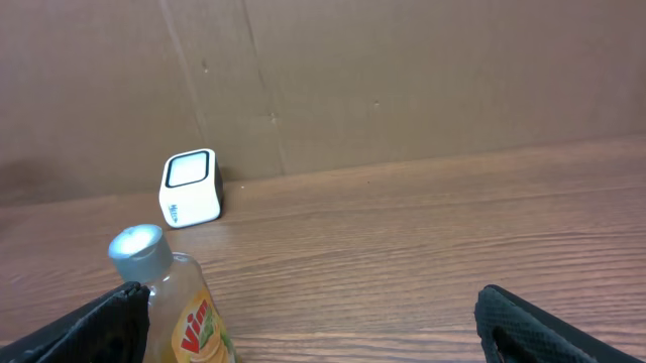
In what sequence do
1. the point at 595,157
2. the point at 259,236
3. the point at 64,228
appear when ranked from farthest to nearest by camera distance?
the point at 64,228
the point at 595,157
the point at 259,236

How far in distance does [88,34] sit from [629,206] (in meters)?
0.865

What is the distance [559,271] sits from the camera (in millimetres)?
319

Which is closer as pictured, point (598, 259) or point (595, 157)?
point (598, 259)

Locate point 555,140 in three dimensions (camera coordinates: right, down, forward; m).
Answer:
(0.408, -0.069, 0.562)

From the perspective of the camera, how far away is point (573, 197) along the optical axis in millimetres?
424

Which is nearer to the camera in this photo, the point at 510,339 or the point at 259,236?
the point at 510,339

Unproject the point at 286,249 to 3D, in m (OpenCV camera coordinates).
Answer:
(-0.045, 0.091, 0.431)

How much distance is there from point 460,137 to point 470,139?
0.060ft

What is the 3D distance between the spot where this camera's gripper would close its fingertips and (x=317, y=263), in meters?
0.307

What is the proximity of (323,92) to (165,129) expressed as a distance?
327 mm

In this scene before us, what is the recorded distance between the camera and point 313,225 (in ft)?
1.551

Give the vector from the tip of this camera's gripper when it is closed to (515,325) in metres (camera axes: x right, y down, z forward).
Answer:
(0.046, 0.000, -0.018)

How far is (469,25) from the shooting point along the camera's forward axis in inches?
19.79

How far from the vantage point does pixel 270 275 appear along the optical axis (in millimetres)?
390

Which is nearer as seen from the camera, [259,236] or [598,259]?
[598,259]

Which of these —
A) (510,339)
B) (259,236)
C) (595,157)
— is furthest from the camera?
(595,157)

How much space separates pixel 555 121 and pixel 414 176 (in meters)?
0.257

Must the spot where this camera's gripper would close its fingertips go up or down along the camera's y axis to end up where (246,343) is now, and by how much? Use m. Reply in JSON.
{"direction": "down", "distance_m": 0.120}

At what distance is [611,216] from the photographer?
0.378m

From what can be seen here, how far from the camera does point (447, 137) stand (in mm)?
584

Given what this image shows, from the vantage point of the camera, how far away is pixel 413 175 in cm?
55.6

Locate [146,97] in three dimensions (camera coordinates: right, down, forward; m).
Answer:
(-0.332, -0.159, 0.623)

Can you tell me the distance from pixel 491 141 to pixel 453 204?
0.195 metres

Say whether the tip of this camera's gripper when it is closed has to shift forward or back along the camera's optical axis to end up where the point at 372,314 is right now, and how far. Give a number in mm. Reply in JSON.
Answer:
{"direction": "forward", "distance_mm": 219}

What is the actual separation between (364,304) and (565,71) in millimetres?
492

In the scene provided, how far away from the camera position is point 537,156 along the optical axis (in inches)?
21.28
